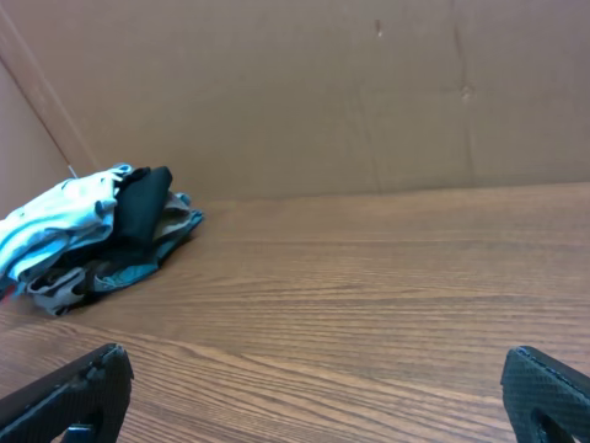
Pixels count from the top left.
[request] Estimate the camera's range to point (x=241, y=375). [mm]
[reply] 367
[request] The T-shirt @ (x=43, y=228) — depth? [mm]
[reply] 511
[request] Point (x=585, y=79) and the T-shirt @ (x=43, y=228): distance? [mm]
[reply] 700
[request] Point (x=64, y=358) vs point (x=242, y=403), which is nearer the lens?
[reply] point (x=242, y=403)
[request] What's the distance between the brown wall @ (x=357, y=86) and point (x=231, y=275)? [mm]
[reply] 332
[request] The brown wall @ (x=357, y=86) vs point (x=433, y=339), which is nearer the lens?
[reply] point (x=433, y=339)
[request] In this picture, how far from the camera is point (x=231, y=275)? [mm]
[reply] 544
